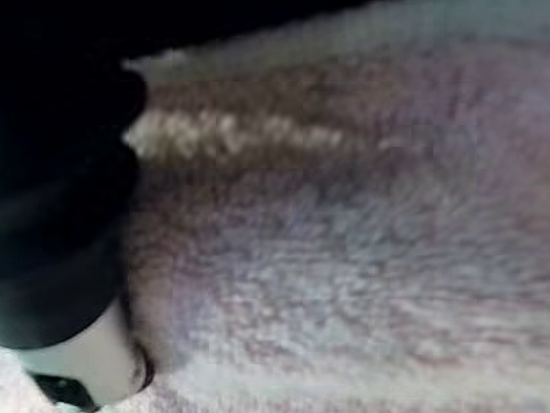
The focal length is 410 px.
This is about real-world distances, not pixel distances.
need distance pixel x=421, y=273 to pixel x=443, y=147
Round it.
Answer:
1 in.
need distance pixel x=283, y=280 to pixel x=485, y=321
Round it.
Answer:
2 in.
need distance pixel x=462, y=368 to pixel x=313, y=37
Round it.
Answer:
3 in.
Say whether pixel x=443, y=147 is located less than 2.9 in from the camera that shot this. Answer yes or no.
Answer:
No.
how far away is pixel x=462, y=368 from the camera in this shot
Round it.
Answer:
4 in.
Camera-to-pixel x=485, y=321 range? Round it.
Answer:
4 in.
